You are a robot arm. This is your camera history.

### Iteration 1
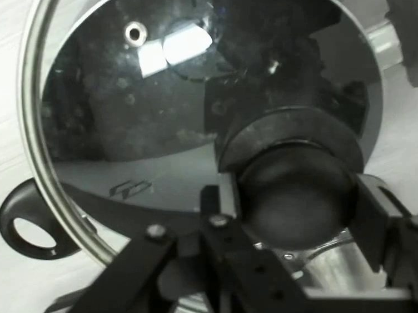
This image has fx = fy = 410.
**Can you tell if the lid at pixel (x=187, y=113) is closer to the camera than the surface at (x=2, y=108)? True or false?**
True.

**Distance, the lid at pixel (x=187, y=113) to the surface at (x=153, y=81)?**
About 2.2 cm.

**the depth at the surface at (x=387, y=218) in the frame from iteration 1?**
About 13.1 cm.


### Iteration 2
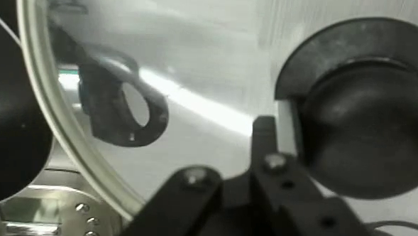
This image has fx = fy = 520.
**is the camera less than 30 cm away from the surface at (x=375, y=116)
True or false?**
True.

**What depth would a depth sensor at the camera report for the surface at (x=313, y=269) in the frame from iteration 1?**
About 51.1 cm.

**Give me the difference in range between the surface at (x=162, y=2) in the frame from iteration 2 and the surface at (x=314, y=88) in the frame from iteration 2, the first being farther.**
About 24.8 cm.

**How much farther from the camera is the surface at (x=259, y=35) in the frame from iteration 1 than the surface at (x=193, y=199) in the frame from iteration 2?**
7.1 cm.

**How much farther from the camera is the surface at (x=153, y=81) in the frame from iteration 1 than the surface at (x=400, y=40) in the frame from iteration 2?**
3.5 cm.

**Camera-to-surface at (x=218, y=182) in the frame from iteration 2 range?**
About 11.9 cm.

